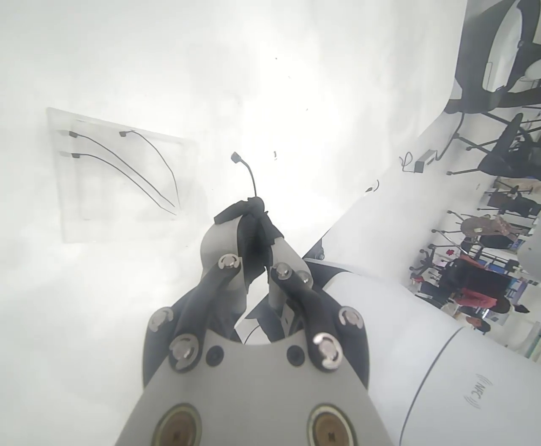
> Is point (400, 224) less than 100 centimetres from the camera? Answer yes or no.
no
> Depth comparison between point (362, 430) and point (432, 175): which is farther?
point (432, 175)
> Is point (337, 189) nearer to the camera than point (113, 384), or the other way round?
point (113, 384)
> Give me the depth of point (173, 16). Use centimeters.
16.2
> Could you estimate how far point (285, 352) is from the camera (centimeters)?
6.1
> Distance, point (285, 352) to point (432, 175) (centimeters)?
319.4
